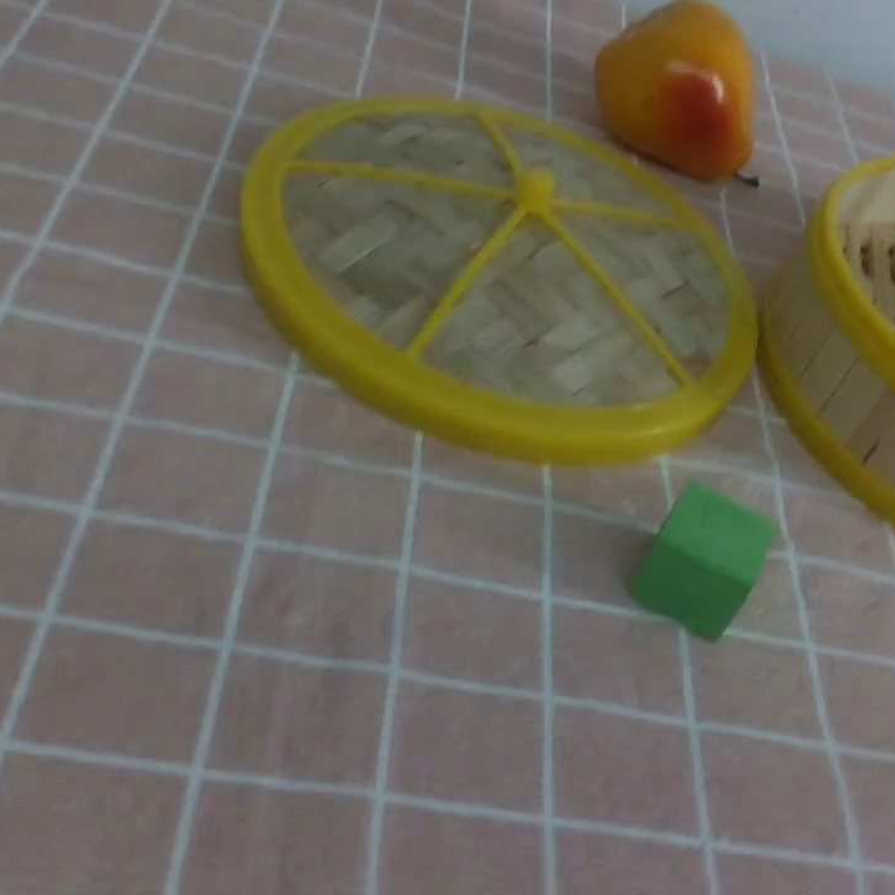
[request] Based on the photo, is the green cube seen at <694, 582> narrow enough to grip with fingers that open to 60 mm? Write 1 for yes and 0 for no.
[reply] 1
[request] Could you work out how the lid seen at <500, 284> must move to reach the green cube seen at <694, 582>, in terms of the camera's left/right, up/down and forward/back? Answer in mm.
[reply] right by 68 / down by 109 / back by 65
